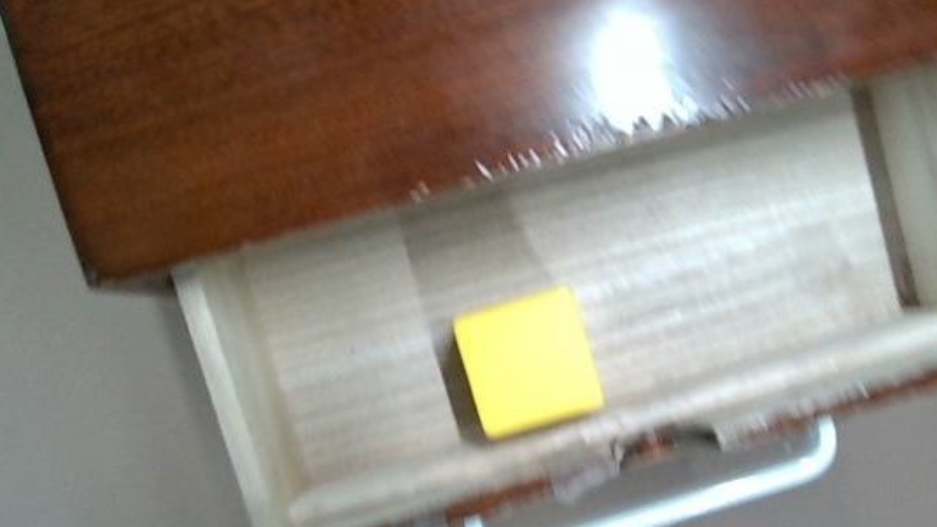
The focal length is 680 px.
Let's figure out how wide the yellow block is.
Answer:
Probably around 50 millimeters.
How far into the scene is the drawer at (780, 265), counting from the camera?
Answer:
About 321 millimeters from the camera.
